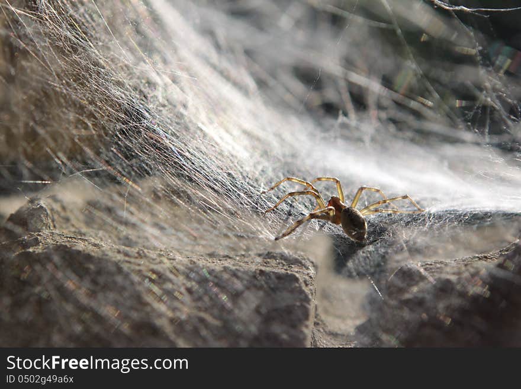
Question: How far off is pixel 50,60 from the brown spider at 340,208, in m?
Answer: 0.067

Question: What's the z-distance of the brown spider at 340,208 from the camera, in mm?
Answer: 131

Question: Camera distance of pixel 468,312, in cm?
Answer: 9.3

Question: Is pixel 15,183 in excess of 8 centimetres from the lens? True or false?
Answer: True

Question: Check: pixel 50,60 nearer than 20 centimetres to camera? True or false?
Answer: True

